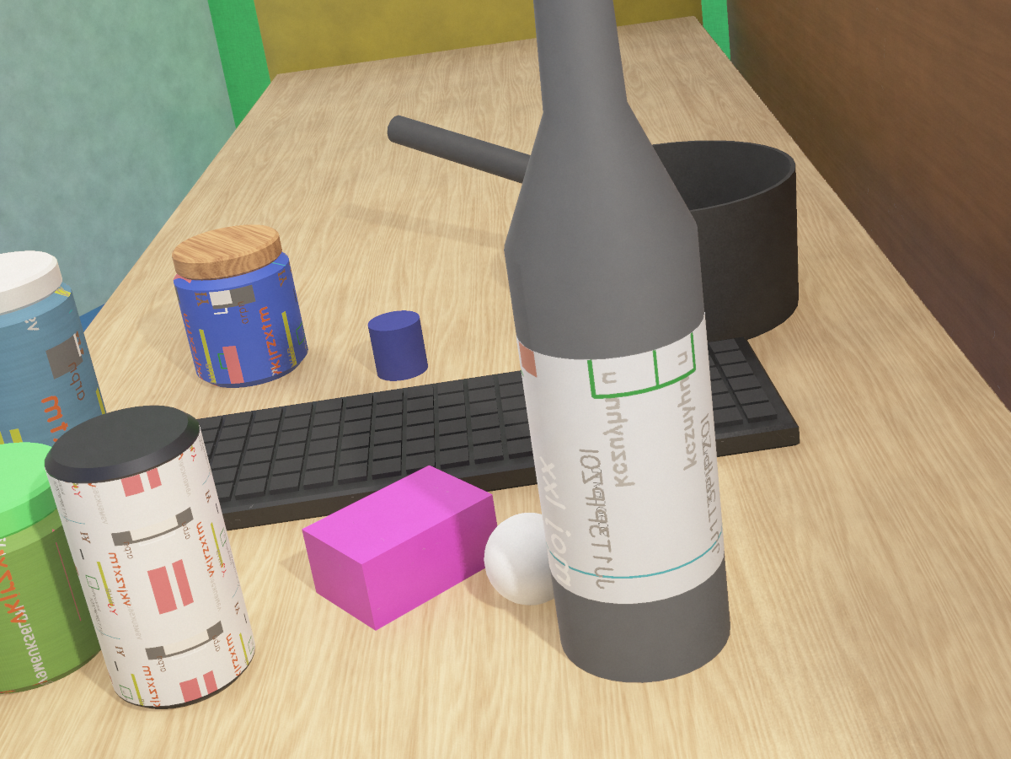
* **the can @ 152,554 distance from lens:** 56.6 cm
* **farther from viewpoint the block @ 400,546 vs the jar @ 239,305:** the jar
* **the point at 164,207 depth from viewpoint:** 423.6 cm
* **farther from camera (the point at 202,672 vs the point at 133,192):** the point at 133,192
